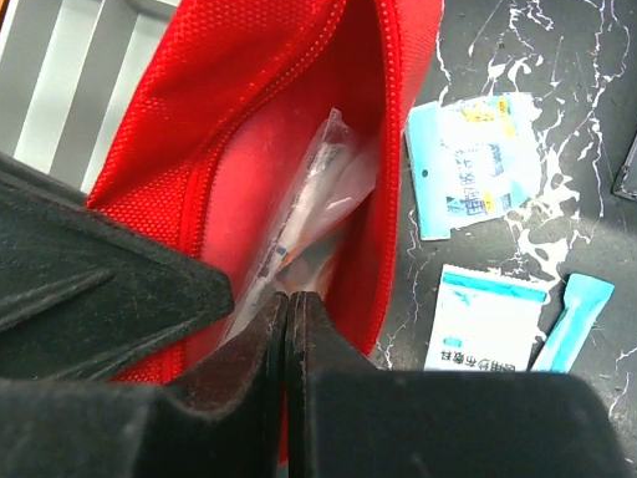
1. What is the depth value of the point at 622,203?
It's about 0.274 m away.
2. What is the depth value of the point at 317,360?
It's about 0.087 m away.
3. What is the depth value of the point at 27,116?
It's about 0.367 m away.
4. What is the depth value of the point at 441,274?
It's about 0.298 m away.
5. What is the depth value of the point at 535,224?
It's about 0.285 m away.
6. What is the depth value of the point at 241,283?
It's about 0.141 m away.
